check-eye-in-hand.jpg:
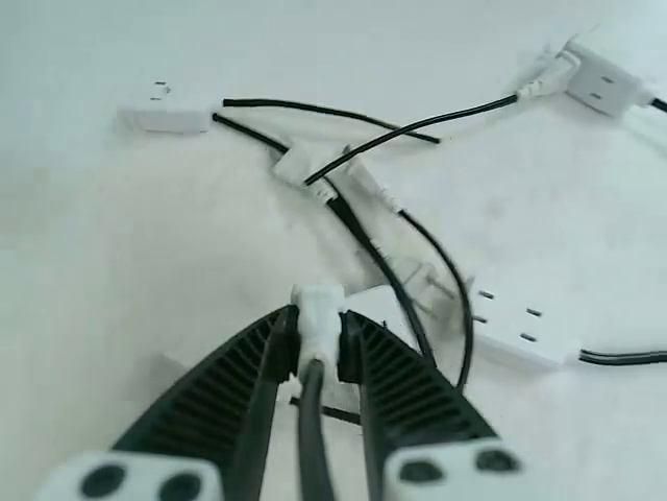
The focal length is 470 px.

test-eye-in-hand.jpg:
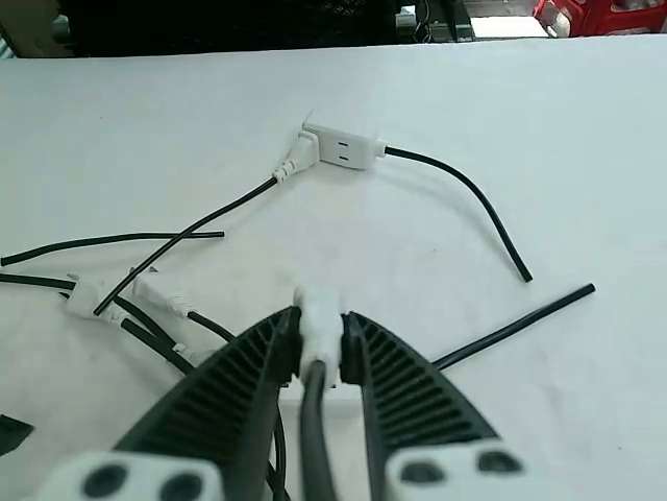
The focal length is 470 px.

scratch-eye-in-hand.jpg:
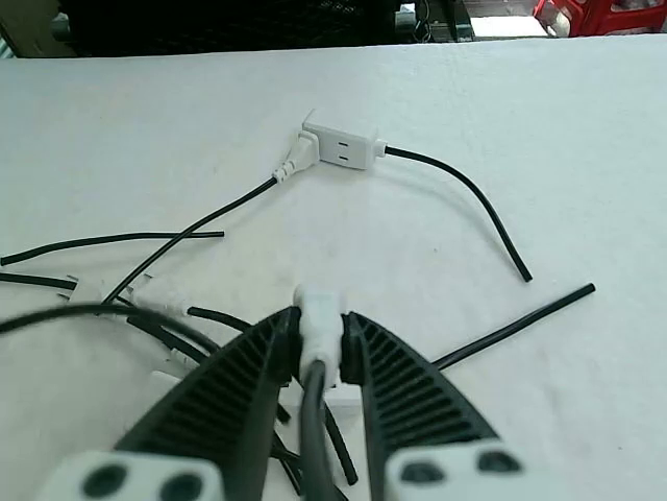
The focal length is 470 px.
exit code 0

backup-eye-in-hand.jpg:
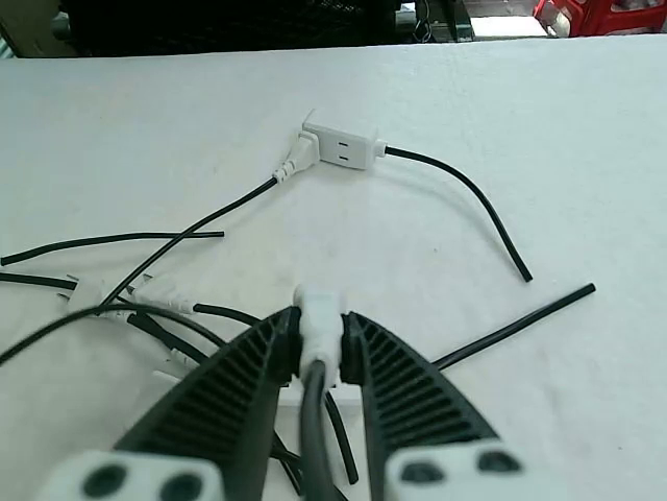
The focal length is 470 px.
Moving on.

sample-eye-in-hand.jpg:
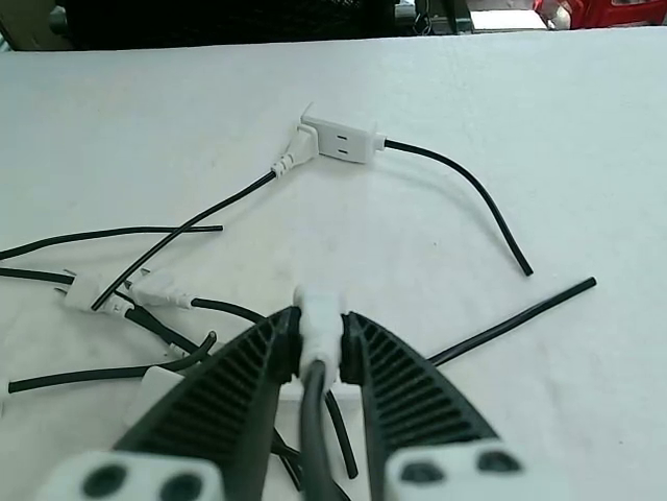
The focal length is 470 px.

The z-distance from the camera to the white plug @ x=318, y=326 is 5 inches.
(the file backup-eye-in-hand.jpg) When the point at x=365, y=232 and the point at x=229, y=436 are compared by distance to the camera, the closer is the point at x=229, y=436.
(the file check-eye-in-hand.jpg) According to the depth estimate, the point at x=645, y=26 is 12 inches from the camera.
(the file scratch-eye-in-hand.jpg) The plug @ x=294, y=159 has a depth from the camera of 11 inches.
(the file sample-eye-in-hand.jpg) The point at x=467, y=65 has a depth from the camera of 14 inches.
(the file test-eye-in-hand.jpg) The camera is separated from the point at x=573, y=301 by 10 inches.
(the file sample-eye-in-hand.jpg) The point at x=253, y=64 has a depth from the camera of 15 inches.
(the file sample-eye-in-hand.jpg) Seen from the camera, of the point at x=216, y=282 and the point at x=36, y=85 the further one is the point at x=36, y=85.
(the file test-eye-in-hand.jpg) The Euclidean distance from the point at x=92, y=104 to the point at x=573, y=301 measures 14 inches.
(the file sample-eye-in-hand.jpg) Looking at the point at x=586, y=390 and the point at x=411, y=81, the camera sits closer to the point at x=586, y=390.
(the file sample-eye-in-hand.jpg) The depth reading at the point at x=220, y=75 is 15 inches.
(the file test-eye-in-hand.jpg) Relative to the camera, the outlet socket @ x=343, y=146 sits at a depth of 12 inches.
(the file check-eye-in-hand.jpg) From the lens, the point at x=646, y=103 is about 10 inches away.
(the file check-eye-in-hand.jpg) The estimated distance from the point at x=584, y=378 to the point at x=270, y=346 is 6 inches.
